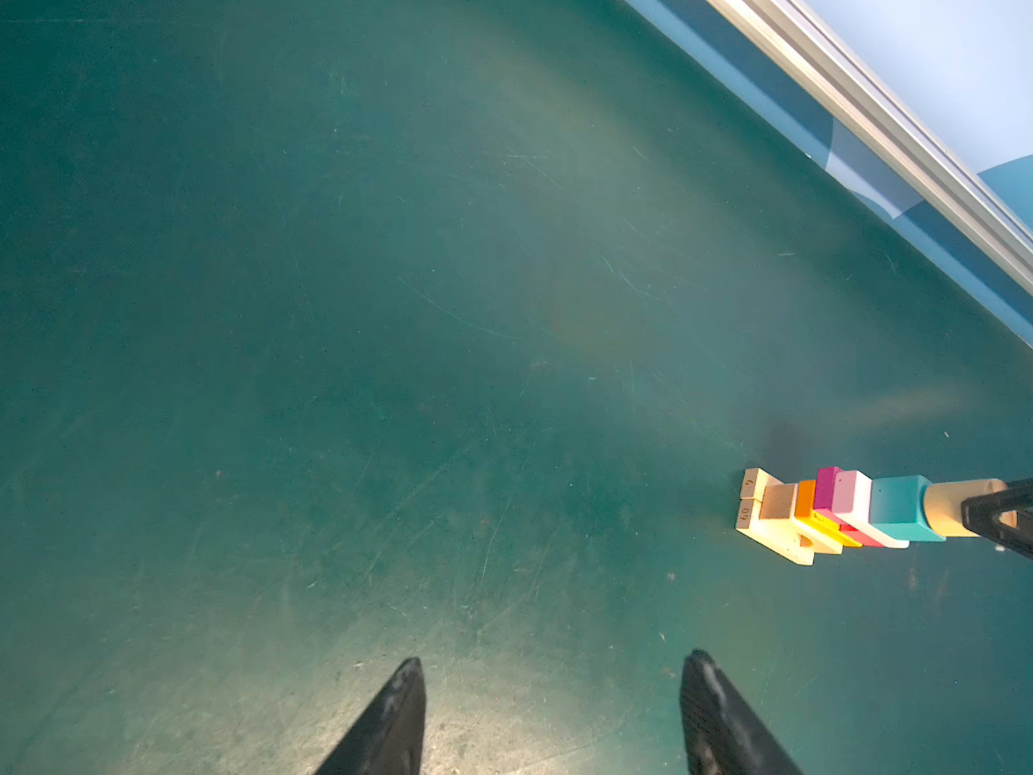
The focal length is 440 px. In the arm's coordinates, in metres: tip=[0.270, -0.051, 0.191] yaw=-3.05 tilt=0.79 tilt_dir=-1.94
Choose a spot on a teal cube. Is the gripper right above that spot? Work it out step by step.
Teal cube: at (897, 516)
Spot straight below the gripper: (418, 585)
Error right in the picture ≈ 0.263 m
Error up in the picture ≈ 0.035 m
Picture right, in the arm's axes = (cos(yaw), sin(yaw)) = (cos(-3.05), sin(-3.05)) = (-0.996, -0.091)
Picture up, in the arm's axes = (-sin(yaw), cos(yaw)) = (0.091, -0.996)
Move = error right × picture right + error up × picture up = 0.263 × (-0.996, -0.091) + 0.035 × (0.091, -0.996) = (-0.259, -0.059) m
Goal = tip + move = (0.270, -0.051) + (-0.259, -0.059) = (0.011, -0.110) m
Length of the move = √((-0.259)² + (-0.059)²) = 0.266 m
Lined up (within 0.02 m)? 0.266 ≥ 0.02, so no
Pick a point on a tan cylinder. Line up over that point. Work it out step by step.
Tan cylinder: at (945, 497)
Spot straight below the gripper: (418, 585)
Error right in the picture ≈ 0.270 m
Error up in the picture ≈ 0.045 m
Picture right, in the arm's axes = (cos(yaw), sin(yaw)) = (cos(-3.05), sin(-3.05)) = (-0.996, -0.091)
Picture up, in the arm's axes = (-sin(yaw), cos(yaw)) = (0.091, -0.996)
Move = error right × picture right + error up × picture up = 0.270 × (-0.996, -0.091) + 0.045 × (0.091, -0.996) = (-0.265, -0.069) m
Goal = tip + move = (0.270, -0.051) + (-0.265, -0.069) = (0.005, -0.120) m
Length of the move = √((-0.265)² + (-0.069)²) = 0.274 m
Lined up to begin with (within 0.02 m)? 0.274 ≥ 0.02, so no
